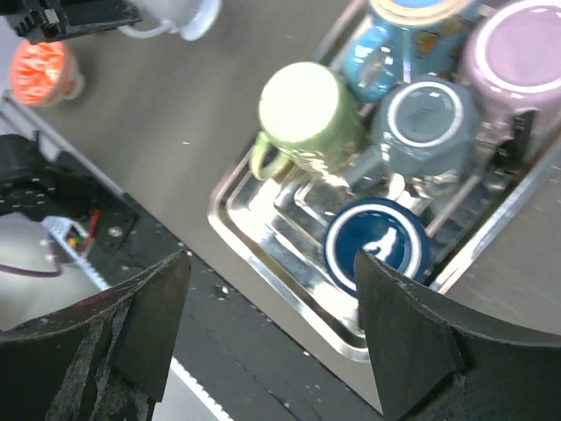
farther one between the spot at (122,305) and the spot at (431,262) = spot at (431,262)
farther from viewpoint the spot at (549,166) vs the spot at (365,28) = spot at (365,28)
which nearer the spot at (111,348) or the spot at (458,250) = spot at (111,348)
